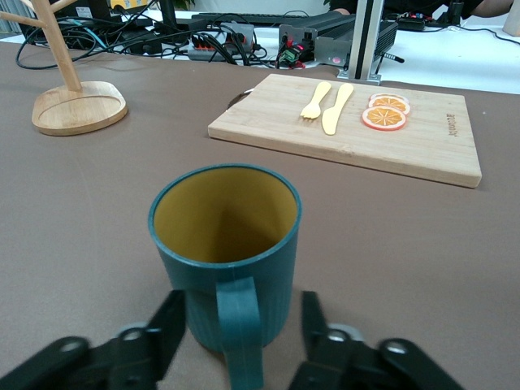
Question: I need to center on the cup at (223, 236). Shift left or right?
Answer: left

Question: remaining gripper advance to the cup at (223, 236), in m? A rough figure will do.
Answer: 0.07

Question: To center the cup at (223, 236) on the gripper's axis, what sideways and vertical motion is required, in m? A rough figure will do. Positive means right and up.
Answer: (-0.02, 0.03)

